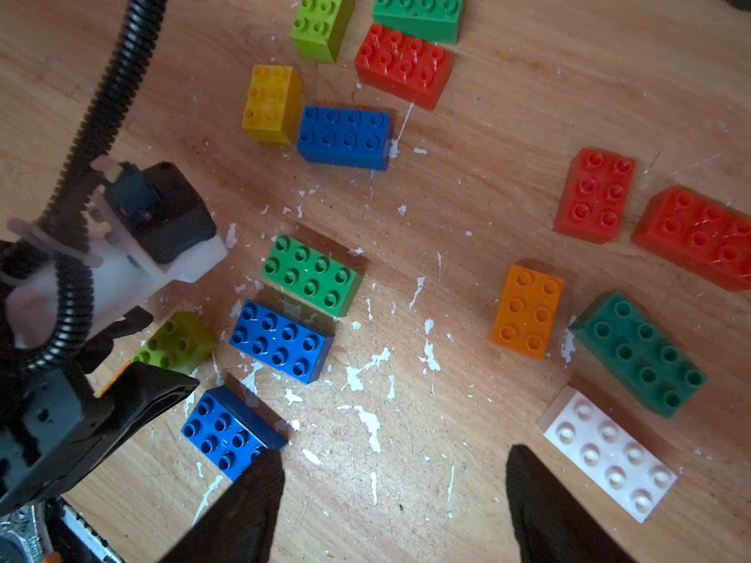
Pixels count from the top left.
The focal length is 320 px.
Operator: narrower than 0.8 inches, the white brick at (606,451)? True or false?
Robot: false
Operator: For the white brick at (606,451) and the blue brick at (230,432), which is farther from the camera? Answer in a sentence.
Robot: Seen from the camera, of the white brick at (606,451) and the blue brick at (230,432) the further one is the blue brick.
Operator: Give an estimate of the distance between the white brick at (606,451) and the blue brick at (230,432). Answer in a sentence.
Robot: The estimated distance from the blue brick at (230,432) to the white brick at (606,451) is 9.2 inches.
